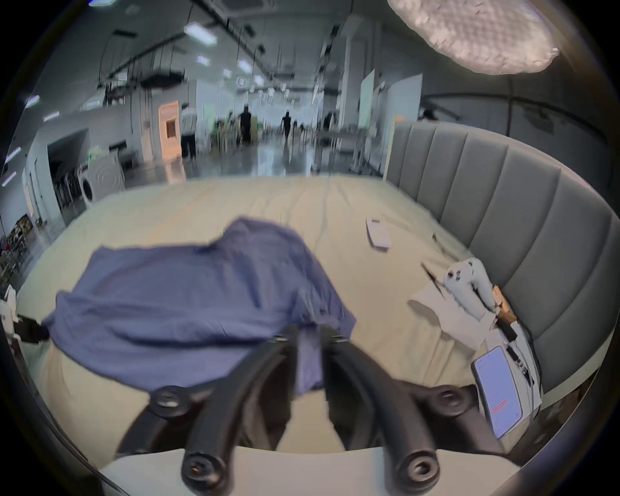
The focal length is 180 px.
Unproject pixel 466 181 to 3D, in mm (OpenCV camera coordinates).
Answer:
(458, -194, 384)

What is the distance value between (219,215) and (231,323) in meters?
0.37

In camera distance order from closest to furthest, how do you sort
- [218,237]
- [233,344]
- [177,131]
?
[233,344]
[218,237]
[177,131]

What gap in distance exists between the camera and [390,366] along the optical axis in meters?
0.20

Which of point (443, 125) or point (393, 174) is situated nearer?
point (443, 125)

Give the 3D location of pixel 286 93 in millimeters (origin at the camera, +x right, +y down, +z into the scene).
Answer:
(-823, -5457, 4935)

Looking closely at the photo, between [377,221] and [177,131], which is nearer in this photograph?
[377,221]

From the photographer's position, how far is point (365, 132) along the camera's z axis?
2.84 metres

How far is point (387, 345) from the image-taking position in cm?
22.2

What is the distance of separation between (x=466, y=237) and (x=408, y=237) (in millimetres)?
194

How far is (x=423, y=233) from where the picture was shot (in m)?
0.47

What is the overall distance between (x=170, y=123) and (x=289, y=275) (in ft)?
26.60

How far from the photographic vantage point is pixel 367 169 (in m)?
3.34

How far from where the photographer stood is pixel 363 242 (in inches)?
16.52

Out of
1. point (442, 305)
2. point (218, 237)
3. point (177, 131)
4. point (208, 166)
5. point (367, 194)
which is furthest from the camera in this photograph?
point (177, 131)

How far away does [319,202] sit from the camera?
0.59 m

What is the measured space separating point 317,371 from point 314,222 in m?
0.37

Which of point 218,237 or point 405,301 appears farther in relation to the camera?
point 218,237

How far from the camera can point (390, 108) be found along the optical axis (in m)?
2.42

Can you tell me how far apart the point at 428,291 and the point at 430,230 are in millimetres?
265

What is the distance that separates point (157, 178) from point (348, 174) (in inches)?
163.20

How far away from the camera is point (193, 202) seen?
56.9 cm

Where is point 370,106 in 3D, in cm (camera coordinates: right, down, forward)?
(117.2, -276.2, 274.3)
